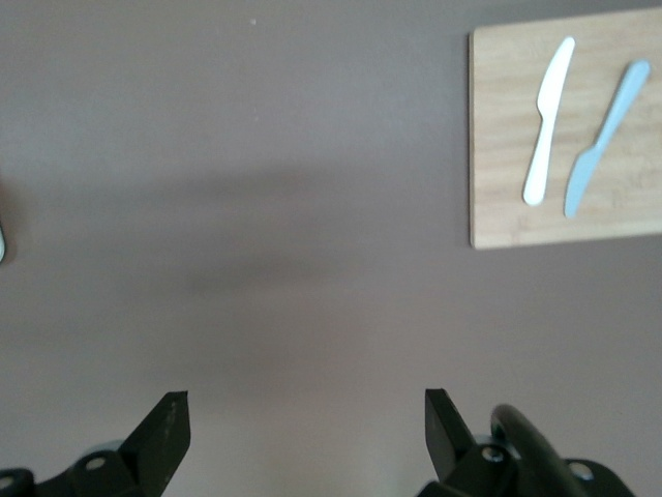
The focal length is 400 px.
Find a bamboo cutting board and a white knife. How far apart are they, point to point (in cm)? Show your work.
Bamboo cutting board: pixel (511, 56), depth ≈ 42.0 cm
White knife: pixel (550, 92), depth ≈ 42.8 cm
Offset across the image ≈ 5.8 cm
Depth offset = 42.8 - 42.0 = 0.8 cm
Distance = sqrt(offset across the image^2 + depth offset^2) = sqrt(5.8^2 + 0.8^2) = 5.9 cm
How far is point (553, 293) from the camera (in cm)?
50.1
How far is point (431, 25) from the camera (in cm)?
42.1
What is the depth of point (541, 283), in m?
0.497
